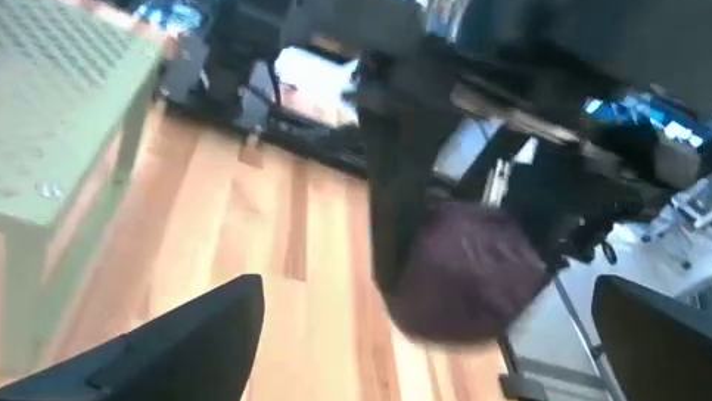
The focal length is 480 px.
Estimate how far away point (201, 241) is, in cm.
42.6
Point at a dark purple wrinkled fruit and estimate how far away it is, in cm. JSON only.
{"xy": [473, 279], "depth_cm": 17.0}
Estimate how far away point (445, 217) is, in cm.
17.5
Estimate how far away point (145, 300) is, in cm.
35.6
